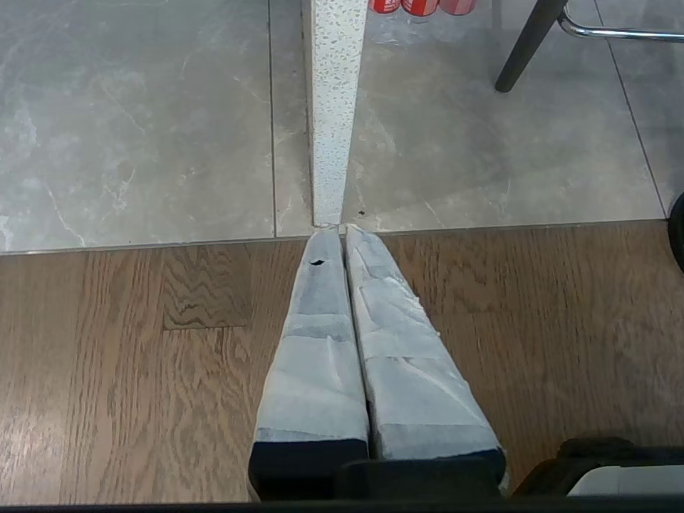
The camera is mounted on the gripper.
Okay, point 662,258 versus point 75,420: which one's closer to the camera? point 75,420
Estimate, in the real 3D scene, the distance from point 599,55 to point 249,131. 63.3 centimetres
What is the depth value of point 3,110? 75.9 centimetres
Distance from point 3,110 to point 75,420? 55.4 centimetres
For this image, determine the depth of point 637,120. 82.5 centimetres
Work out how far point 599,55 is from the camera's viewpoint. 86.7 centimetres
